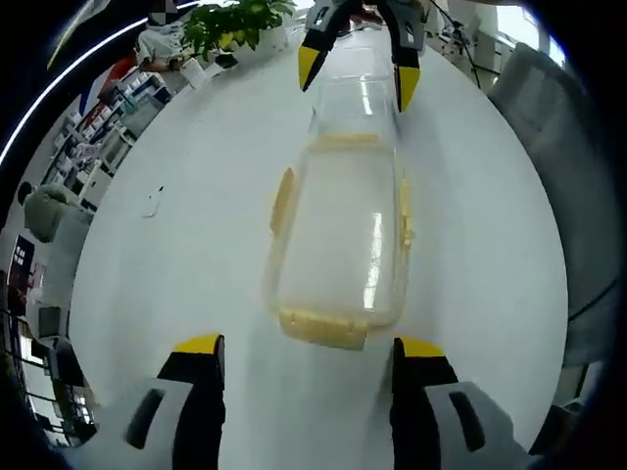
[request] Tell me which of pixel column 274, row 255 and pixel column 182, row 90 is more distant from the lens.
[reply] pixel column 182, row 90
[request] Determine whether pixel column 385, row 374 is located at a distance greater than 0.25m from the camera. Answer yes or no.
[reply] no
[request] 0.07m: is pixel column 428, row 164 farther than that from the camera? Answer yes or no.
[reply] yes
[request] I'd like the distance from the camera to pixel column 256, row 284. (in m)
[reply] 0.174m
